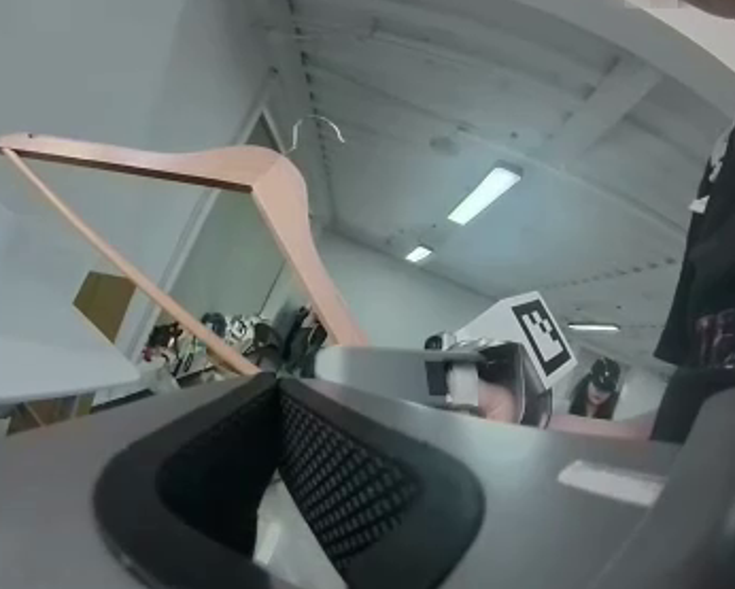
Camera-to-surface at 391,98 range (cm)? 232 centimetres
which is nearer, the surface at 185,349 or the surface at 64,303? the surface at 64,303
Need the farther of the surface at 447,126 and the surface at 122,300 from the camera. the surface at 447,126
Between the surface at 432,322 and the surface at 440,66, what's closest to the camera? the surface at 440,66
